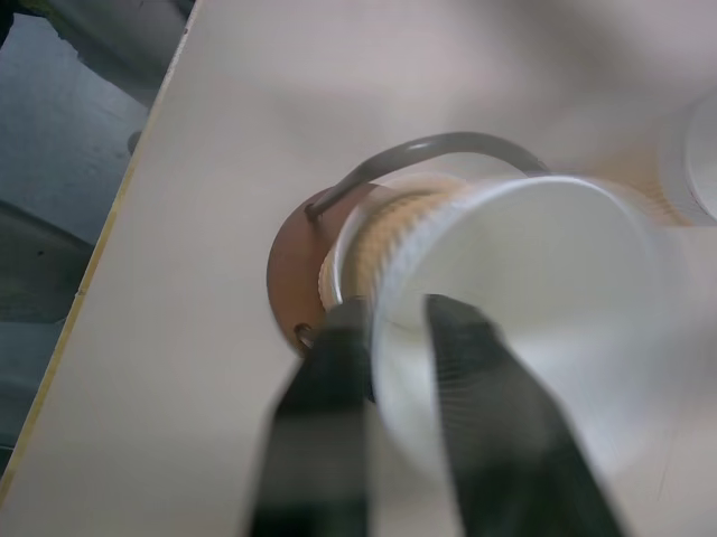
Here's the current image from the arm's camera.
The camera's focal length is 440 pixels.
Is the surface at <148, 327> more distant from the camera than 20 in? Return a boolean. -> False
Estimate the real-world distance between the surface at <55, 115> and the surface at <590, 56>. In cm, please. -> 93.2 cm.
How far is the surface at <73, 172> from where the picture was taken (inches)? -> 33.8 in.
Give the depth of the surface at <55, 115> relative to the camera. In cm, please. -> 84.7 cm.
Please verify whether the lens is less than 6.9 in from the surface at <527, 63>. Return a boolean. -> False
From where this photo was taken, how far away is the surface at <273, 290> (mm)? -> 237 mm.
